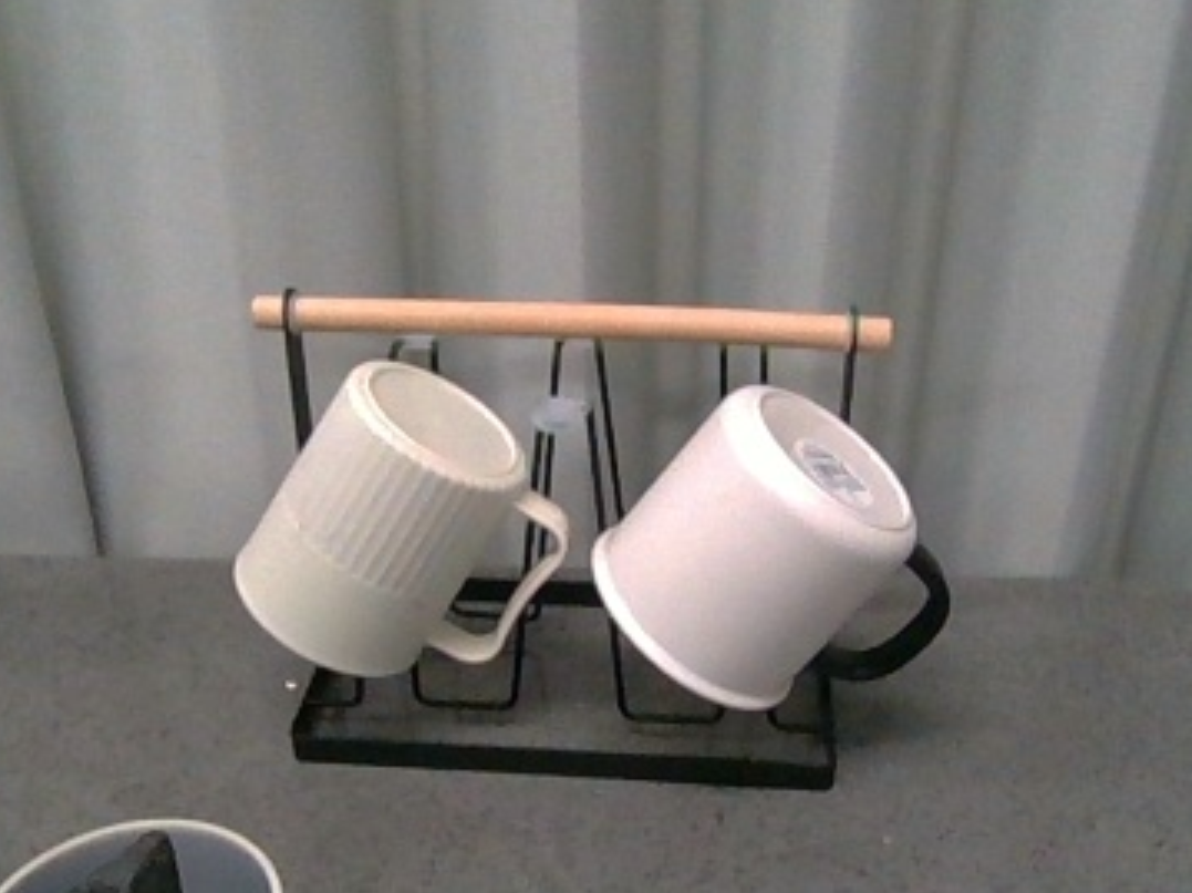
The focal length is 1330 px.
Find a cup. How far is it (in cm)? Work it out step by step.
Pixel: (403, 486)
Opposite edges: (329, 669), (491, 410)
Apparent size = √((491 - 329)² + (669 - 410)²) = 305 px
Real size ≈ 11.6 cm
Distance = focal length · real size / apparent size = 1330 · 11.6 / 305 = 50.6 cm
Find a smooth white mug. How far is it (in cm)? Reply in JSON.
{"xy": [778, 519], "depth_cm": 44.6}
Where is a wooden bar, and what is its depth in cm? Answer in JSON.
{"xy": [320, 313], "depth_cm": 52.0}
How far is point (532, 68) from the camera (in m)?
0.575
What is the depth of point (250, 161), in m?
0.584
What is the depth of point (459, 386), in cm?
56.2
